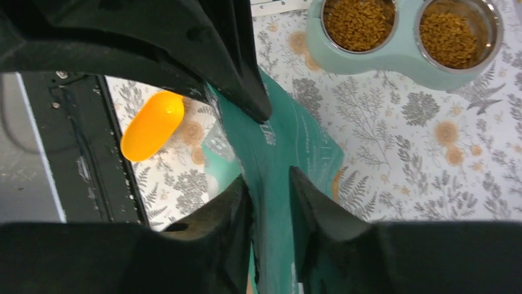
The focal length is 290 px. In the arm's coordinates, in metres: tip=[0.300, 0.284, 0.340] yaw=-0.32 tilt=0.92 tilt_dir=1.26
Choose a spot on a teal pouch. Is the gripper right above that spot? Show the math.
Teal pouch: pixel (276, 145)
Where the gripper would land: (272, 171)
Offset right in the picture ≈ 0.002 m
Offset up in the picture ≈ 0.014 m
Picture right, in the arm's axes = (cos(yaw), sin(yaw)) = (cos(-0.32), sin(-0.32)) = (0.949, -0.315)
Picture up, in the arm's axes = (-sin(yaw), cos(yaw)) = (0.315, 0.949)
Move = offset right × picture right + offset up × picture up = 0.002 × (0.949, -0.315) + 0.014 × (0.315, 0.949) = (0.006, 0.013) m
New position = tip + move = (0.300, 0.284) + (0.006, 0.013) = (0.306, 0.297) m
Length of the move = √(0.006² + 0.013²) = 0.014 m
Lined up (within 0.02 m)? 0.014 < 0.02, so yes
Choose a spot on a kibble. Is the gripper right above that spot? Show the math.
Kibble: pixel (359, 19)
Where the gripper would land: (272, 171)
Offset right in the picture ≈ 0.128 m
Offset up in the picture ≈ 0.215 m
Picture right, in the arm's axes = (cos(yaw), sin(yaw)) = (cos(-0.32), sin(-0.32)) = (0.949, -0.315)
Picture up, in the arm's axes = (-sin(yaw), cos(yaw)) = (0.315, 0.949)
Move = offset right × picture right + offset up × picture up = 0.128 × (0.949, -0.315) + 0.215 × (0.315, 0.949) = (0.189, 0.164) m
New position = tip + move = (0.300, 0.284) + (0.189, 0.164) = (0.489, 0.448) m
Length of the move = √(0.189² + 0.164²) = 0.250 m
Lined up (within 0.02 m)? 0.250 ≥ 0.02, so no
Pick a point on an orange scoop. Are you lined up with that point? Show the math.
Orange scoop: pixel (158, 118)
Where the gripper would land: (272, 171)
Offset right in the picture ≈ -0.192 m
Offset up in the picture ≈ 0.064 m
Picture right, in the arm's axes = (cos(yaw), sin(yaw)) = (cos(-0.32), sin(-0.32)) = (0.949, -0.315)
Picture up, in the arm's axes = (-sin(yaw), cos(yaw)) = (0.315, 0.949)
Move = offset right × picture right + offset up × picture up = -0.192 × (0.949, -0.315) + 0.064 × (0.315, 0.949) = (-0.162, 0.121) m
New position = tip + move = (0.300, 0.284) + (-0.162, 0.121) = (0.138, 0.405) m
Length of the move = √((-0.162)² + 0.121²) = 0.202 m
Lined up (within 0.02 m)? 0.202 ≥ 0.02, so no
